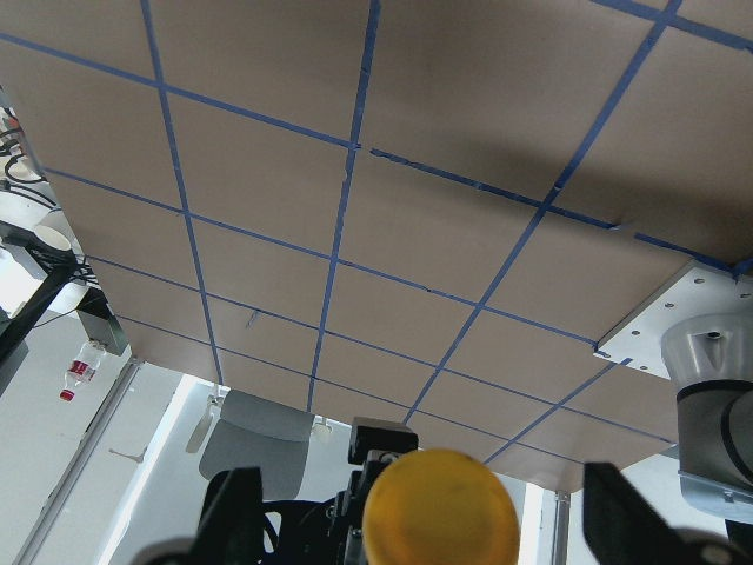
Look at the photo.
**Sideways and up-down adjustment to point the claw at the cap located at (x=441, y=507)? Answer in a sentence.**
The lateral and vertical move bringing the gripper in line with the cap located at (x=441, y=507) is 0.6 cm to the right and 0.6 cm down.

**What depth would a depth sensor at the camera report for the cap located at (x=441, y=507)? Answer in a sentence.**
Relative to the camera, the cap located at (x=441, y=507) sits at a depth of 15.6 cm.

